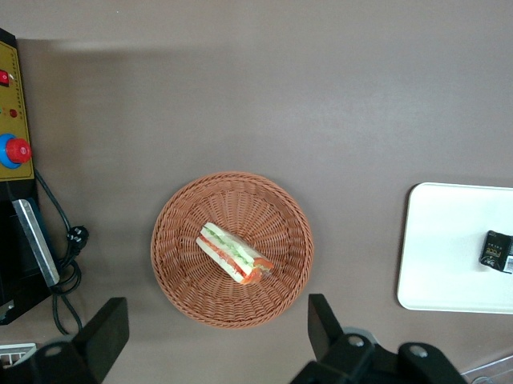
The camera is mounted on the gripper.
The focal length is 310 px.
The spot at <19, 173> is 5.1 cm above the table.
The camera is 60.4 cm above the table.
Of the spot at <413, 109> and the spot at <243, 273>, the spot at <413, 109> is lower.
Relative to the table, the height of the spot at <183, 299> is 4.4 cm.
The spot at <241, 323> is 5.4 cm above the table.
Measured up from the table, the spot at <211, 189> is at 2.9 cm.
